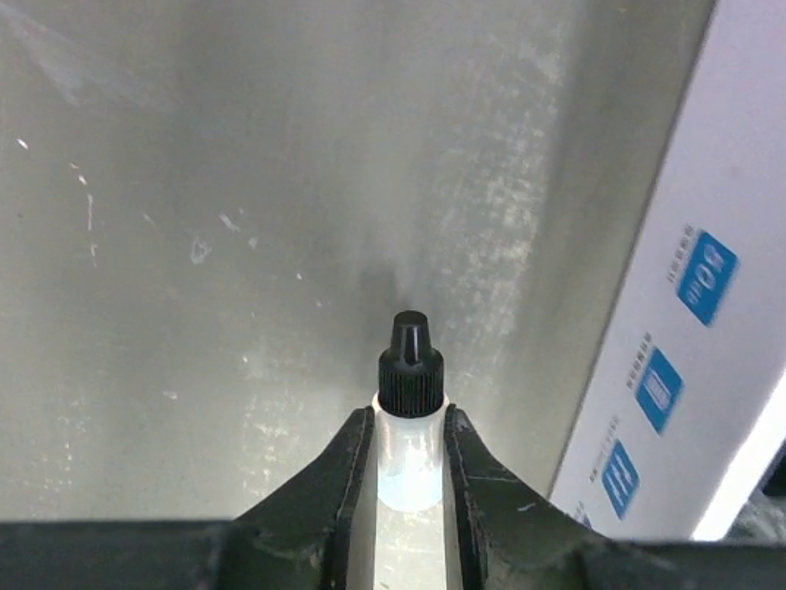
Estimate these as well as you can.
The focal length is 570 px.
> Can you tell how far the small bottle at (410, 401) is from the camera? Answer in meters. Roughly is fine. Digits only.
0.14
